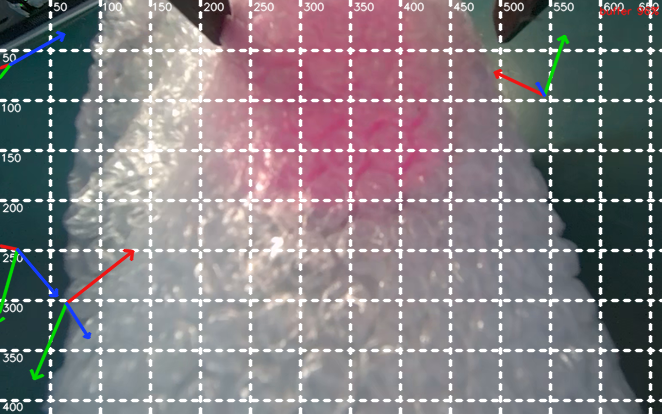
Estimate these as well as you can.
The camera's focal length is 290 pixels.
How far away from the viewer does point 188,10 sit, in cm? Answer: Approximately 8.0 cm
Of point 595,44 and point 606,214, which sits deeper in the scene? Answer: Point 595,44
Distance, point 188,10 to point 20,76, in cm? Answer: Approximately 37.3 cm
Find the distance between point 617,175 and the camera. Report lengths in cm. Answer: Approximately 10.6 cm
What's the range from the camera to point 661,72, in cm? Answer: Approximately 11.1 cm
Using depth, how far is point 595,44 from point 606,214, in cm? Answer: Approximately 7.7 cm
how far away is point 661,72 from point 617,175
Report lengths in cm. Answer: Approximately 5.0 cm
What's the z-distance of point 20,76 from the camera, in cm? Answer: Approximately 32.7 cm
